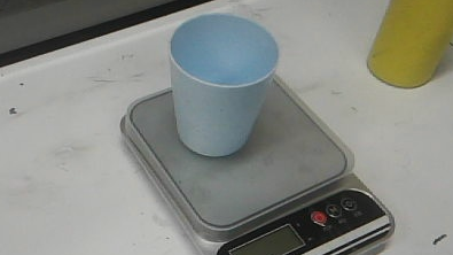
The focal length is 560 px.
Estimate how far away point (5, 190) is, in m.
0.45
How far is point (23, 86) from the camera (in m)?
0.53
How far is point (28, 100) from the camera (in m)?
0.51
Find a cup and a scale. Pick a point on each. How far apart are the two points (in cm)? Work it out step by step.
Cup: pixel (224, 56), depth ≈ 42.2 cm
Scale: pixel (278, 214), depth ≈ 42.0 cm
Offset across the image ≈ 12.4 cm
Depth offset = 42.2 - 42.0 = 0.2 cm
Distance = sqrt(offset across the image^2 + depth offset^2) = sqrt(12.4^2 + 0.2^2) = 12.4 cm
